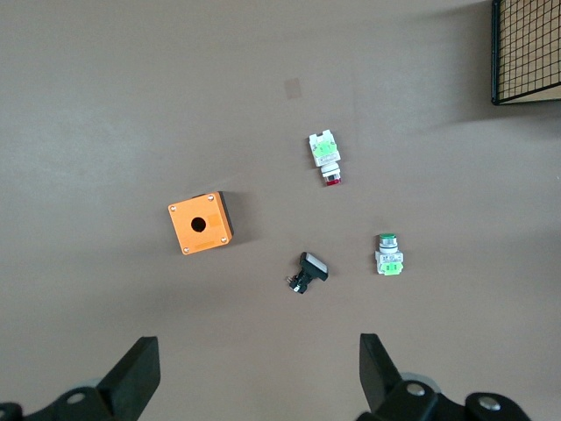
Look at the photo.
- measured depth of the red button at (327, 157): 518 mm
- camera depth of the spot at pixel (319, 232): 561 mm
- estimated depth of the spot at pixel (540, 29): 436 mm
- the spot at pixel (455, 167) z distance from camera: 548 mm
- depth of the spot at pixel (126, 138): 537 mm
- distance camera to the spot at pixel (266, 286): 573 mm
- direct distance the spot at pixel (266, 286)–the red button at (327, 157): 235 mm
- viewer distance to the spot at pixel (162, 344): 585 mm
